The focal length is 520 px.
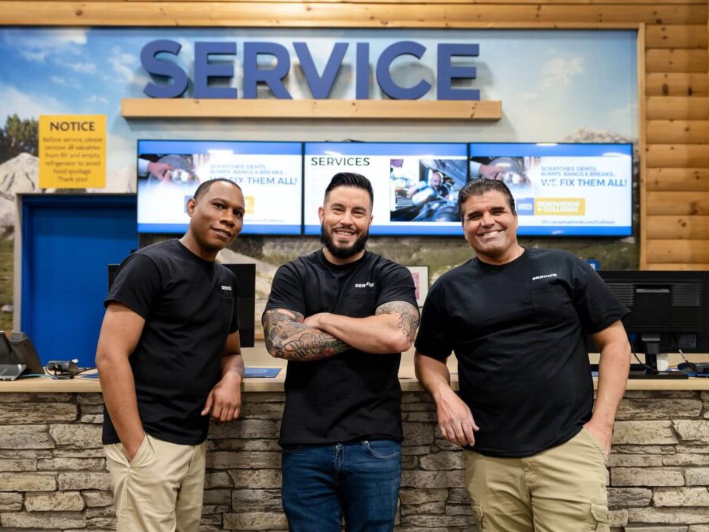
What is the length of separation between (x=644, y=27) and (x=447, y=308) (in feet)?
12.9

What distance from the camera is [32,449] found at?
2.06 meters

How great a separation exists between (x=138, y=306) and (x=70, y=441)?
888 mm

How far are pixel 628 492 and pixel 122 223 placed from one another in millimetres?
4046

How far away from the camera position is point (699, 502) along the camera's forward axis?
2148mm

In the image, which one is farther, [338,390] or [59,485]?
[59,485]

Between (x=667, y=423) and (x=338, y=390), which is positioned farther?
(x=667, y=423)

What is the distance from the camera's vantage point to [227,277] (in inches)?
73.4

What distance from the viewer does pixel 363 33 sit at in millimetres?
4350

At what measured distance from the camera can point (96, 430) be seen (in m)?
2.06

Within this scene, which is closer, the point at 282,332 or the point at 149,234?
the point at 282,332

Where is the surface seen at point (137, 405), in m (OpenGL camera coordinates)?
(-0.67, -0.43, -1.60)

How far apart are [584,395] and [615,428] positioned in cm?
54

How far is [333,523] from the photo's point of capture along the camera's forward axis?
166cm

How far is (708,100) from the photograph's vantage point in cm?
438

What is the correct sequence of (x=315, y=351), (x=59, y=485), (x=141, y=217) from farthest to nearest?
(x=141, y=217) → (x=59, y=485) → (x=315, y=351)

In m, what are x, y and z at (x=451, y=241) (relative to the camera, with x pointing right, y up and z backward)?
(0.79, 0.20, -4.31)

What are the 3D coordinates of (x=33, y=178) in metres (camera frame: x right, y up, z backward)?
(-2.63, 0.71, -4.24)

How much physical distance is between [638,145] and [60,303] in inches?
197

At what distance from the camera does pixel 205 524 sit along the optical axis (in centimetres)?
209

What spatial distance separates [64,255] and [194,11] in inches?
91.2

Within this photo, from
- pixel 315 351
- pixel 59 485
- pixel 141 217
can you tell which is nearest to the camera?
pixel 315 351

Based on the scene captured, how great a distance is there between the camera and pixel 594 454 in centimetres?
166
